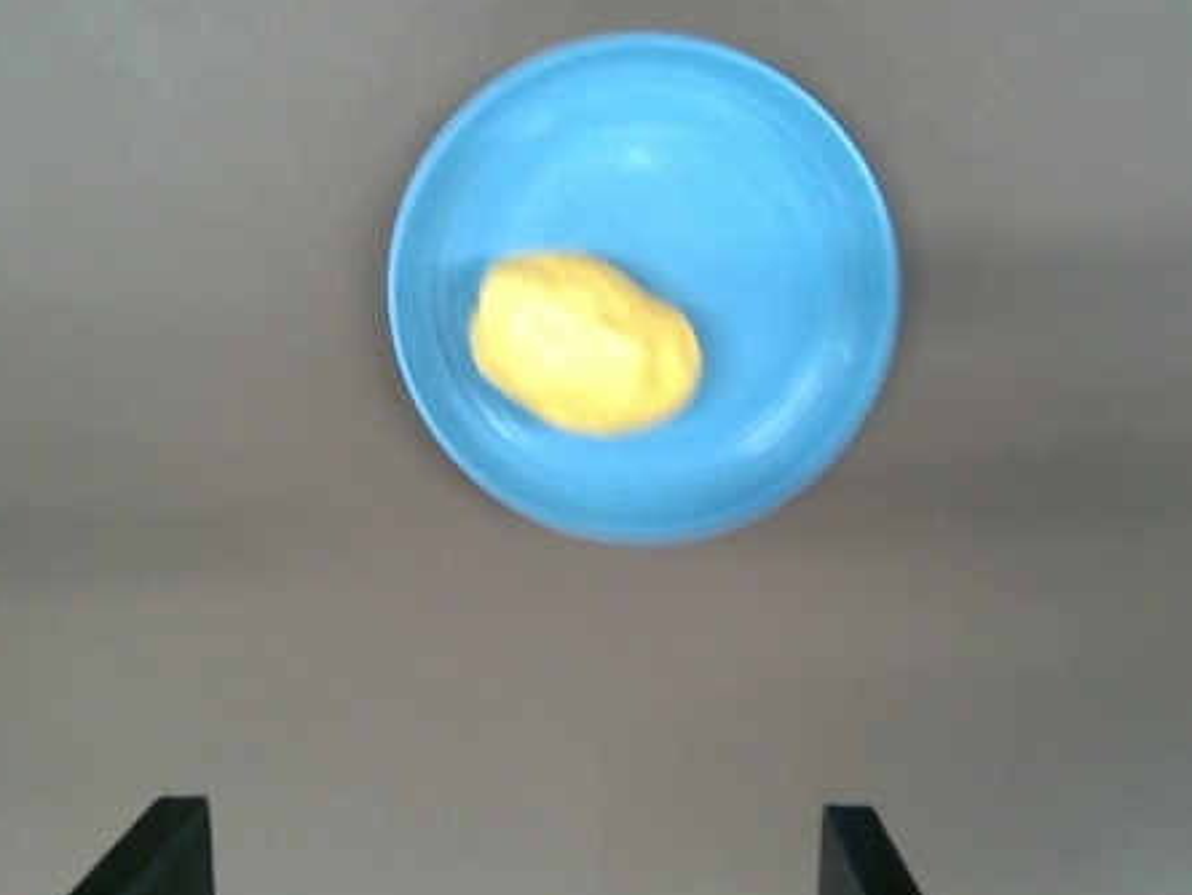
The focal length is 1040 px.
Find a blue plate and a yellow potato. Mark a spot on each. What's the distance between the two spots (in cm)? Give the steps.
Blue plate: pixel (654, 154), depth ≈ 40.8 cm
Yellow potato: pixel (590, 349), depth ≈ 38.2 cm
Gap across the image ≈ 8.4 cm
Depth gap = 40.8 - 38.2 = 2.6 cm
Total distance = √(gap across the image² + depth gap²) = √(8.4² + 2.6²) = 8.8 cm
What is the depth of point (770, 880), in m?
0.517
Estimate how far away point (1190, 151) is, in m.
0.408
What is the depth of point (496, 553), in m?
0.468
